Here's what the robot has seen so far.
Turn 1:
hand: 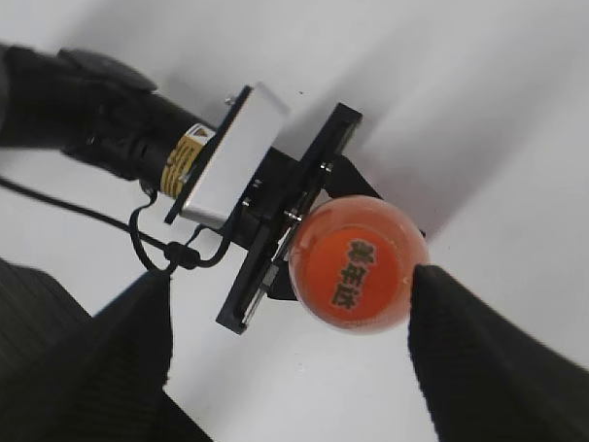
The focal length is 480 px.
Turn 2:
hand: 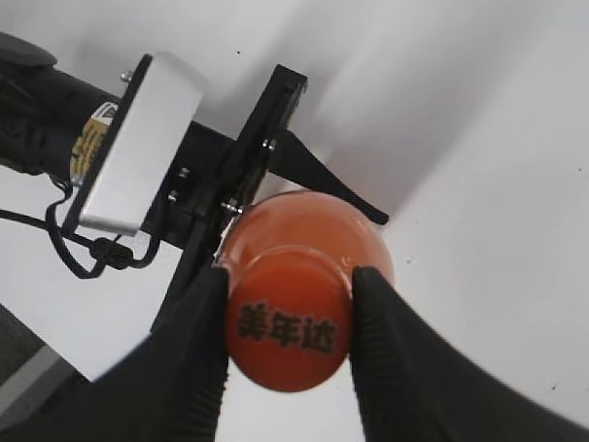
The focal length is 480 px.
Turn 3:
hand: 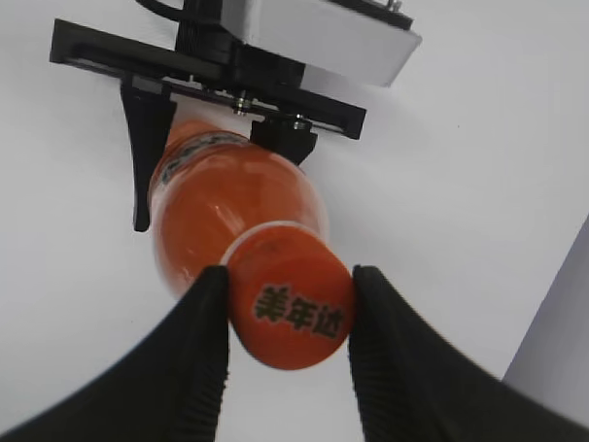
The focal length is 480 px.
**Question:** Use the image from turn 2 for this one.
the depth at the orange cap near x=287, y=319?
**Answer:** 4.1 inches.

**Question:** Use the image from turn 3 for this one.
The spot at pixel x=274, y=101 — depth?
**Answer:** 9.2 inches.

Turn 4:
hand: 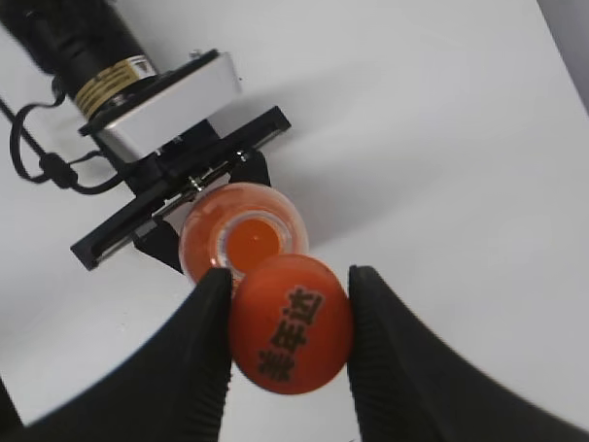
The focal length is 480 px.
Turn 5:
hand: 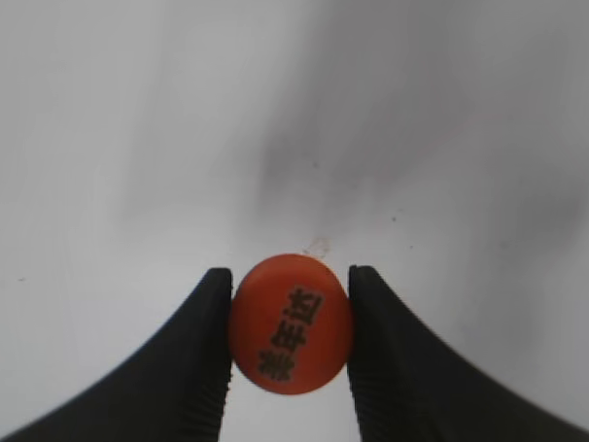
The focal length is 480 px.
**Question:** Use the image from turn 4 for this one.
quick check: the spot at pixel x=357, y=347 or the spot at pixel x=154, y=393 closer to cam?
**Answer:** The spot at pixel x=154, y=393.

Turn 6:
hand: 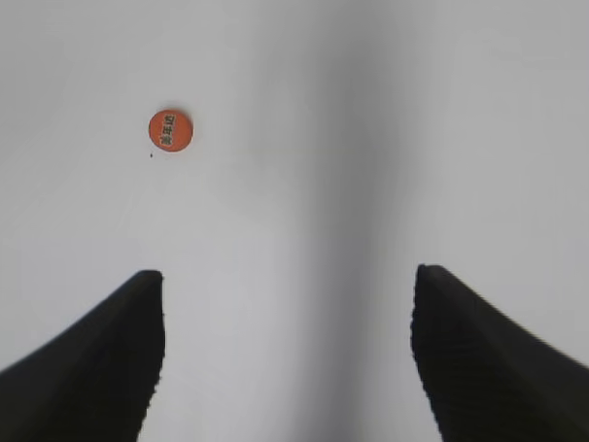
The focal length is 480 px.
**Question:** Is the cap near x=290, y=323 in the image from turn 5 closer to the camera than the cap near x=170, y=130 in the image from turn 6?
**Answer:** Yes.

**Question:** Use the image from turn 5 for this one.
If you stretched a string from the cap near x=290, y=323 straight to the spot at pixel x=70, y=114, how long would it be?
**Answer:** 4.0 inches.

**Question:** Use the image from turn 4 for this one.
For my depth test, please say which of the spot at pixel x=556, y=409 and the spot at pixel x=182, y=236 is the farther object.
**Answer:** The spot at pixel x=556, y=409.

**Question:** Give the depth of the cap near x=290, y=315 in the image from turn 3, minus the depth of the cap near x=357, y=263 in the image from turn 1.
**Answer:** -1.6 inches.

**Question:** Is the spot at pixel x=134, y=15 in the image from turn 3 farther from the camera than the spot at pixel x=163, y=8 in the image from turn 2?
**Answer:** No.

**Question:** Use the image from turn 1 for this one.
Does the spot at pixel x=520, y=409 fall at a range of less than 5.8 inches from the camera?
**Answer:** Yes.

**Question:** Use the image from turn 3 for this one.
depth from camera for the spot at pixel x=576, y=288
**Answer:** 18.2 inches.

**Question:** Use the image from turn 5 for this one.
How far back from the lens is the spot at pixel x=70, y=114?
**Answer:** 5.9 inches.

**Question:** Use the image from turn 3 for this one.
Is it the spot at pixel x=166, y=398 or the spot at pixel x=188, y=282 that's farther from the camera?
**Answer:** The spot at pixel x=188, y=282.

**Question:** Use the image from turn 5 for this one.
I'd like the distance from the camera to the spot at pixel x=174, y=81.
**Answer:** 5.7 inches.

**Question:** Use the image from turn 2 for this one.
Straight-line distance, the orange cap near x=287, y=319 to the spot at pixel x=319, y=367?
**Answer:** 0.5 inches.

